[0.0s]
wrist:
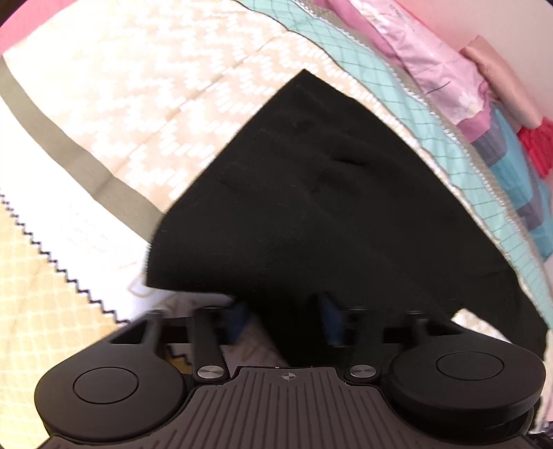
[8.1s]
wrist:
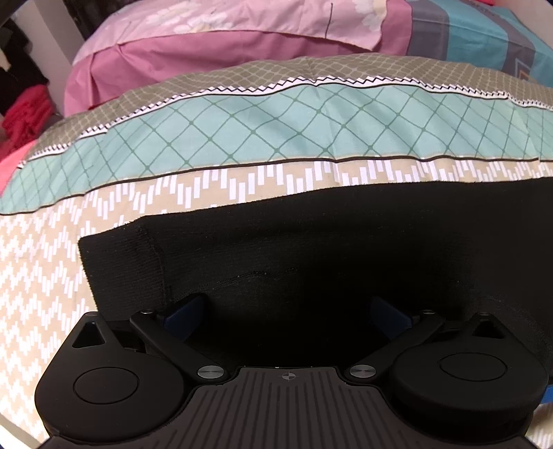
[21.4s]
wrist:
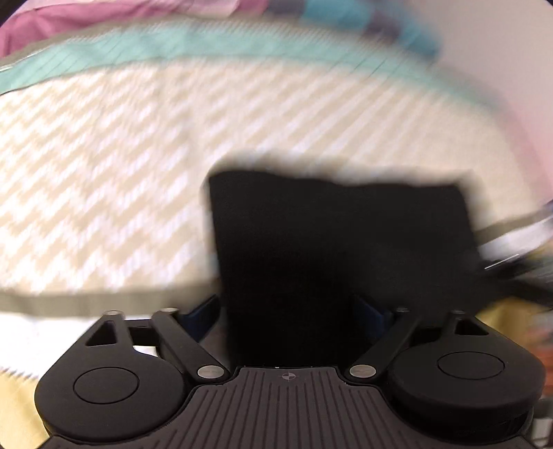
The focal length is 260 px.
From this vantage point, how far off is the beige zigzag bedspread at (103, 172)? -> That's 193 mm.
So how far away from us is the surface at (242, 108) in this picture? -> It's 260 mm away.
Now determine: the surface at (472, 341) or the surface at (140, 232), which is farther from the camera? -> The surface at (140, 232) is the more distant one.
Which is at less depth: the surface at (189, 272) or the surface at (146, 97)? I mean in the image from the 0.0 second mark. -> Closer: the surface at (189, 272)
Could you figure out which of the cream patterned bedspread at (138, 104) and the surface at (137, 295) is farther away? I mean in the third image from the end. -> I'd go with the cream patterned bedspread at (138, 104).
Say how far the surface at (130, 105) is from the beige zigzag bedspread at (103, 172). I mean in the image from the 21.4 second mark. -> roughly 90 mm
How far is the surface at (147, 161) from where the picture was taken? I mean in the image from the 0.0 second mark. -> Approximately 158 mm.
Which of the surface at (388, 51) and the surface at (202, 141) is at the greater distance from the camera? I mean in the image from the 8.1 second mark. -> the surface at (388, 51)
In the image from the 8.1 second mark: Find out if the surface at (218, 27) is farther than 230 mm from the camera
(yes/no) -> yes
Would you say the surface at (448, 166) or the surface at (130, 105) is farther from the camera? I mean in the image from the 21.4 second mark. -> The more distant is the surface at (448, 166).
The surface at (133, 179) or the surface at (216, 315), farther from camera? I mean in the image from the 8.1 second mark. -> That would be the surface at (133, 179).
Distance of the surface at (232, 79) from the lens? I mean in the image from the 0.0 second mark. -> Around 210 mm.
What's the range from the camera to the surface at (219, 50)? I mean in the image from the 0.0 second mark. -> Approximately 212 mm.
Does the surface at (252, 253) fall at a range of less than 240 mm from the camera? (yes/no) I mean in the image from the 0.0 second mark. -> yes
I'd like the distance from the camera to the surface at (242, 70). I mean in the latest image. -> 278 mm or so.
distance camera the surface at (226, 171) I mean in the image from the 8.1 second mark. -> That's 183 mm.
